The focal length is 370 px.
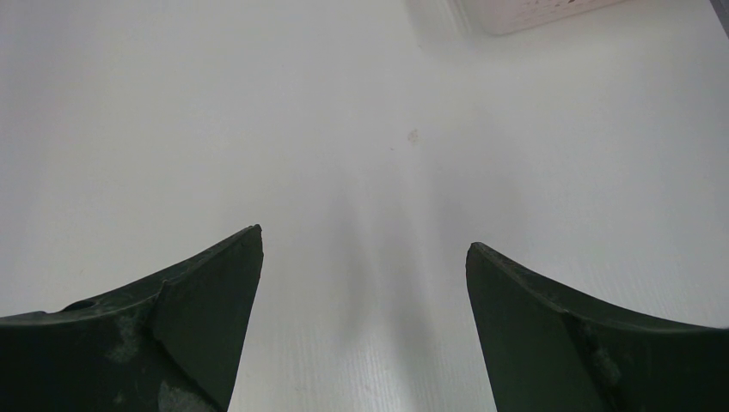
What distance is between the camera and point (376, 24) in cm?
35.6

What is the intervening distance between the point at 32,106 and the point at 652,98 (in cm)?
59.8

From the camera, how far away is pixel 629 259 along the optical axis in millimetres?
266

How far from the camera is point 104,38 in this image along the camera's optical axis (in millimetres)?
407

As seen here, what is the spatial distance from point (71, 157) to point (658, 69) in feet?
1.78

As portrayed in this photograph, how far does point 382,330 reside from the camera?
0.913 feet

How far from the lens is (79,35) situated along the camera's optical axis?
414 mm

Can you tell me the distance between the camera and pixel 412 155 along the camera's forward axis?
1.028ft

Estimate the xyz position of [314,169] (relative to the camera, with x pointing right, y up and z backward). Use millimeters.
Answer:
(-46, 33, -323)

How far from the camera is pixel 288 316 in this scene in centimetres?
29.2

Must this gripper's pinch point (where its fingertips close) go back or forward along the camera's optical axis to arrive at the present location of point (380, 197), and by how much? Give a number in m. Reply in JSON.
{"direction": "forward", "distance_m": 0.158}

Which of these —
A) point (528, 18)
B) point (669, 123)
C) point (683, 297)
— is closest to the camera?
point (683, 297)

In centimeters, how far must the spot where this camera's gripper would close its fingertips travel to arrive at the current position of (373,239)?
14.9

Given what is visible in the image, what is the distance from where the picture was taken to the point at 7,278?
340 millimetres

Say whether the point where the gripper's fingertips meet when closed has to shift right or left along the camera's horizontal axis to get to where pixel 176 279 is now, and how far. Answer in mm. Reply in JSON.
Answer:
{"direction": "left", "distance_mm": 48}

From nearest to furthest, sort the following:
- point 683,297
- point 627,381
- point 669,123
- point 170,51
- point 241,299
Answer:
point 627,381 < point 241,299 < point 683,297 < point 669,123 < point 170,51

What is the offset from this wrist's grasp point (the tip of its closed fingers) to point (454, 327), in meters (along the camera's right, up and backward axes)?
(0.067, -0.071, -0.122)

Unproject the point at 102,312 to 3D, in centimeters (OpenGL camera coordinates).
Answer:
(-5.3, -2.1, -7.4)

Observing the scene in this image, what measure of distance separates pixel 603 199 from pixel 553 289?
0.751ft

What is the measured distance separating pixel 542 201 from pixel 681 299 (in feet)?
0.36

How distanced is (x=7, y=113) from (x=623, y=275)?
60.5cm

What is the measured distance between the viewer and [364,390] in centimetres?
26.9

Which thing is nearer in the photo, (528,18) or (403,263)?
(403,263)

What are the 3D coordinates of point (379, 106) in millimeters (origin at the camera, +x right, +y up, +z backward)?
(11, 90, -331)

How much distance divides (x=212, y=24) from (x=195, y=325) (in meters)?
0.39

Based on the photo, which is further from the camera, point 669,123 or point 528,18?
point 528,18
